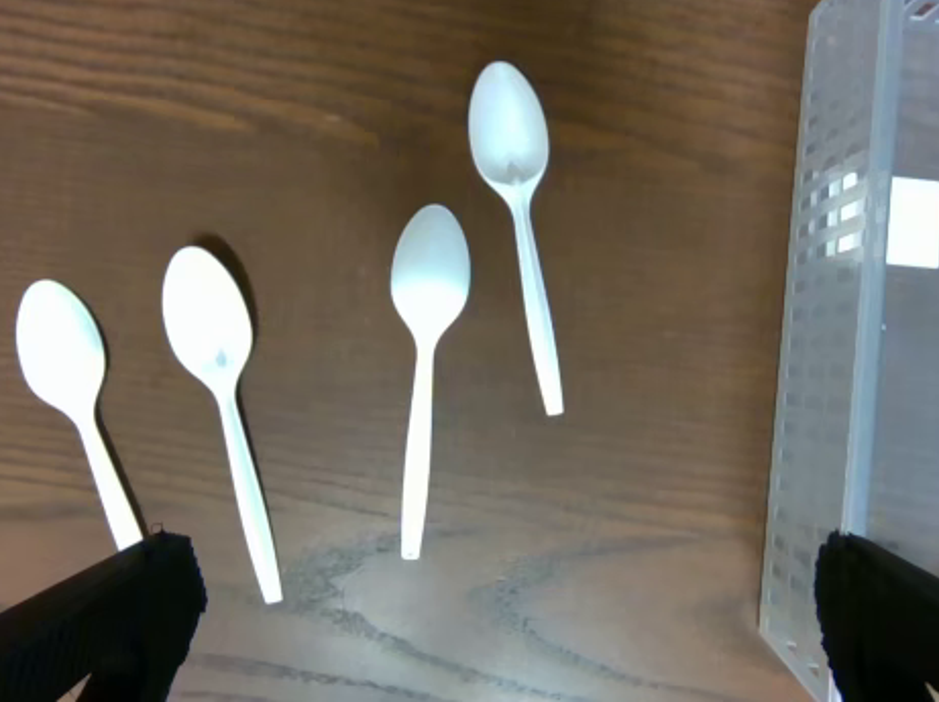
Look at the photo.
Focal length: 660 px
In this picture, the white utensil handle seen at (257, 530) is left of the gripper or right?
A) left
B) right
A) left
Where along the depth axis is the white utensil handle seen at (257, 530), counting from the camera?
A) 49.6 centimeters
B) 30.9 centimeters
B) 30.9 centimeters
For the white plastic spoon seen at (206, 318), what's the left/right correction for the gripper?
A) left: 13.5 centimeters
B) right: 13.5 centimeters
A) left: 13.5 centimeters
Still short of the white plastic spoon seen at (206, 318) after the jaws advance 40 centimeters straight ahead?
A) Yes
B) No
B) No
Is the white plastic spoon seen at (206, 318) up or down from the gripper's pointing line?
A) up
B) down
B) down
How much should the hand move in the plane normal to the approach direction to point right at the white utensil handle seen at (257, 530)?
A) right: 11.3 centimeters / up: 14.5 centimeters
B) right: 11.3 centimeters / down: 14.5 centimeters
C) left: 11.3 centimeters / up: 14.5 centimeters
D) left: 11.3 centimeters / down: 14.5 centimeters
D) left: 11.3 centimeters / down: 14.5 centimeters
